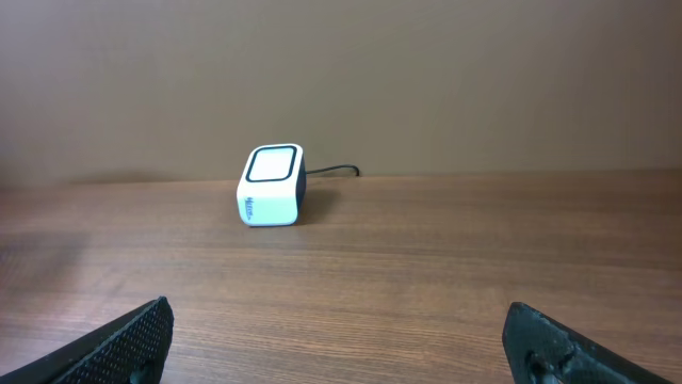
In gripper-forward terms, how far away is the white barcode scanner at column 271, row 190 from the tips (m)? 0.378
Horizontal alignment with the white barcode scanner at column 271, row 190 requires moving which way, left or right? left
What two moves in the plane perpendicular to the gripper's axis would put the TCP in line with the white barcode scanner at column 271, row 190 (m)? left: 0.098; down: 0.134
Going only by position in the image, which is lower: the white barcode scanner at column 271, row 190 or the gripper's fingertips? the gripper's fingertips
